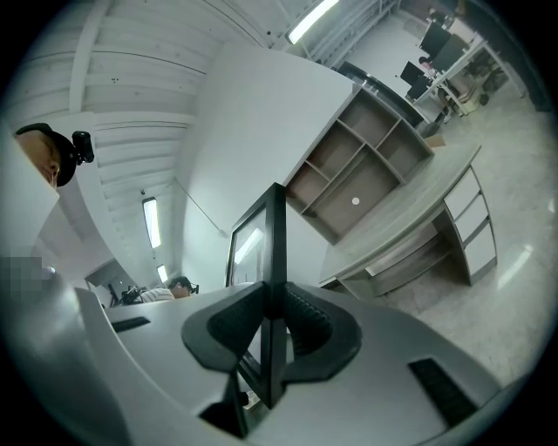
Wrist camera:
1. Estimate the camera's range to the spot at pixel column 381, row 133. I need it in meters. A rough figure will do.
0.60 meters.
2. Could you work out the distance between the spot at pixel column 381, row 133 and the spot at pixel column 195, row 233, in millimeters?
2699 millimeters.
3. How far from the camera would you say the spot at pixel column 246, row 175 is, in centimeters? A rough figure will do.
121 centimeters.
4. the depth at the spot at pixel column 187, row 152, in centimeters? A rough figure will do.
151 centimeters.
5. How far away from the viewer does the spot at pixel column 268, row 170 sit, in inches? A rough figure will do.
43 inches.
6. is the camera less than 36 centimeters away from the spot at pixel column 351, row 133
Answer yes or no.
No.
